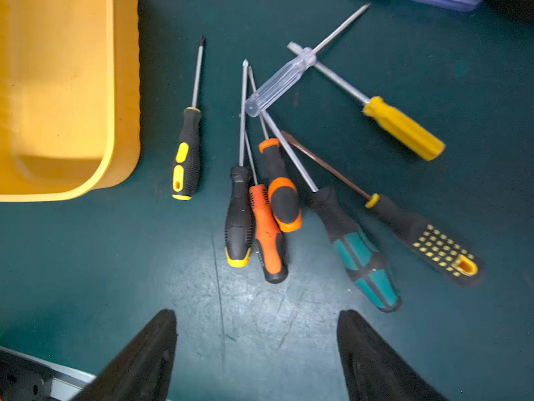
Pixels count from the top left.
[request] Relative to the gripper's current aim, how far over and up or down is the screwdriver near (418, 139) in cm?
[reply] 13.5 cm to the right, 4.5 cm up.
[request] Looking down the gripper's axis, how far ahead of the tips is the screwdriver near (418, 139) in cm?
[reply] 12.5 cm.
